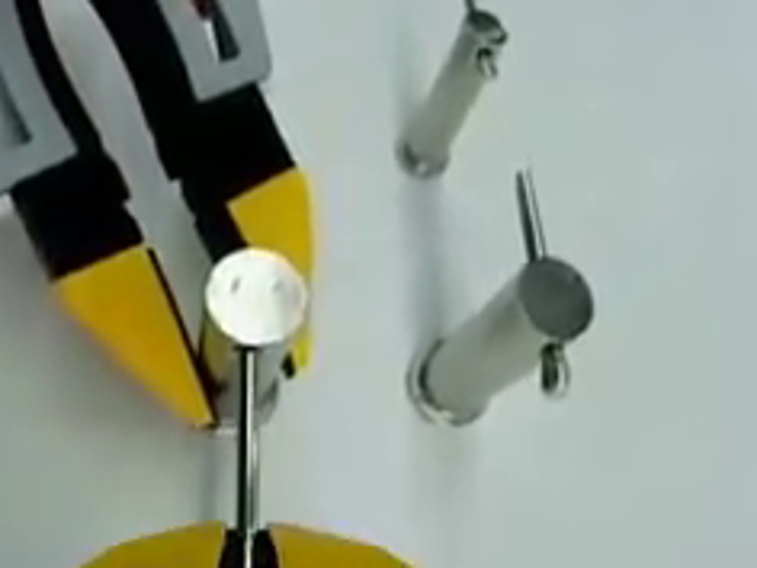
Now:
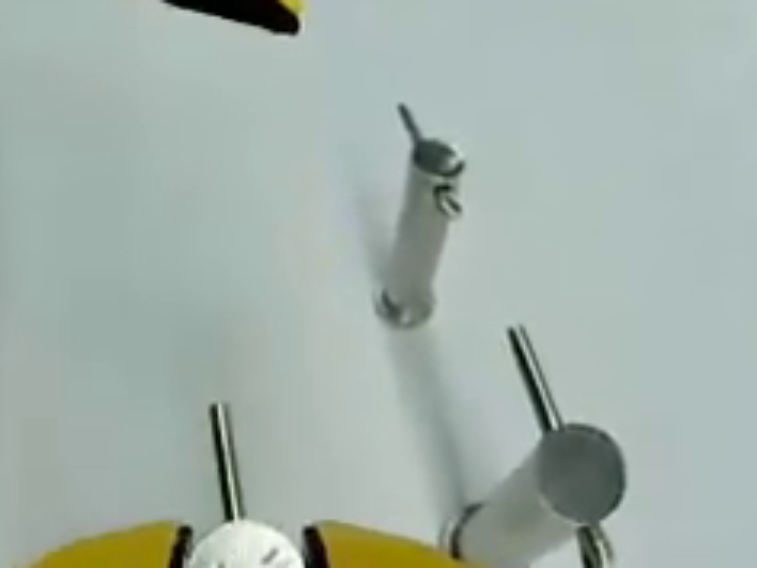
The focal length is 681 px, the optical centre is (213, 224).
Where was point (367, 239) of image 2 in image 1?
[402, 90]
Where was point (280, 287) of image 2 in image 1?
[316, 113]
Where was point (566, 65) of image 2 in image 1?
[610, 9]
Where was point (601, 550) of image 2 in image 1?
[560, 371]
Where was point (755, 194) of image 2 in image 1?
[752, 174]
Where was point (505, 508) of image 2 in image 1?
[481, 323]
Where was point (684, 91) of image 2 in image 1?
[712, 67]
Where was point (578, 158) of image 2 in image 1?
[602, 88]
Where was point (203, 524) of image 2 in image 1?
[206, 296]
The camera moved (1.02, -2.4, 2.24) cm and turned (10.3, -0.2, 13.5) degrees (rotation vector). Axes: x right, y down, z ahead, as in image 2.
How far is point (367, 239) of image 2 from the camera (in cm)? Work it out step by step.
Same point in image 1: (402, 90)
Lens distortion: small
With the camera's turn undone = (402, 90) rotated by (-10.3, 0.2, -13.5) degrees = (378, 173)
Parallax in y = 173 - 239 = -66 px
Pixels from centre = 173 - 224 = -51 px
Depth = (focal length · move down - pixels from centre · move ahead) / parallax = (681 · (-2.4) - (-51) · 2.24) / (-66) = (-1634.4 - (-114.24)) / (-66) = -1520.16 / (-66) = 23.0 cm
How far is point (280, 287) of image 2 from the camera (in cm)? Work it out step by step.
Same point in image 1: (316, 113)
Lens distortion: small
With the camera's turn undone = (316, 113) rotated by (-10.3, 0.2, -13.5) degrees = (303, 214)
Parallax in y = 214 - 287 = -73 px
Pixels from centre = 214 - 224 = -10 px
Depth = (focal length · move down - pixels from centre · move ahead) / parallax = (681 · (-2.4) - (-10) · 2.24) / (-73) = (-1634.4 - (-22.4)) / (-73) = -1612 / (-73) = 22.1 cm
